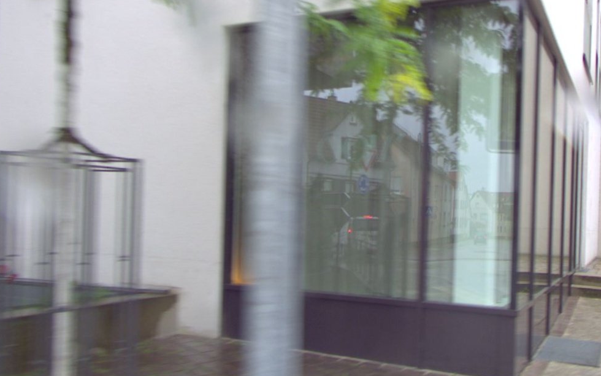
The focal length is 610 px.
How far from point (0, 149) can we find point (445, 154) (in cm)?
381

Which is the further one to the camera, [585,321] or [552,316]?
[585,321]

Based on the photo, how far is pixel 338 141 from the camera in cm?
625

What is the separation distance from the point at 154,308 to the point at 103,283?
48.2 inches

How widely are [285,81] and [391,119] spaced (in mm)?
4308

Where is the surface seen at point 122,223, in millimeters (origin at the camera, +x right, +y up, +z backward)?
(-2046, -403, -7221)

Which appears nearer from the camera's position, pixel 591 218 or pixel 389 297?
pixel 389 297

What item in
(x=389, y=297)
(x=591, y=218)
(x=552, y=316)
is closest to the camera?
(x=389, y=297)

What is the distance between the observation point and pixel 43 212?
3589mm

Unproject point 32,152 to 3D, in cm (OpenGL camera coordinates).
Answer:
(-156, 20, -370)

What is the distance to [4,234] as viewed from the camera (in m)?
3.76

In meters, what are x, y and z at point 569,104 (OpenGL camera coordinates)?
(3.75, 1.12, -8.31)

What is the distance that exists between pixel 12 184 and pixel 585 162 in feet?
30.8

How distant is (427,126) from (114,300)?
4.08 meters

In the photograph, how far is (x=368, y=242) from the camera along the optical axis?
6.14 meters

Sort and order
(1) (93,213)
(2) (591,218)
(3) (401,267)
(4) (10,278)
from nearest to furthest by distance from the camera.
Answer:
(4) (10,278), (3) (401,267), (1) (93,213), (2) (591,218)

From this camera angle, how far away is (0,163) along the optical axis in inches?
148

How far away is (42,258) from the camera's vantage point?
3.60 metres

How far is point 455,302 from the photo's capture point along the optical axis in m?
5.30

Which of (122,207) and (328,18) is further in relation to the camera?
(122,207)

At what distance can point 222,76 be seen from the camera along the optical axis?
664 centimetres

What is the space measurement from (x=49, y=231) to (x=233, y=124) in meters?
3.23

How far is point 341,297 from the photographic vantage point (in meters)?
5.88
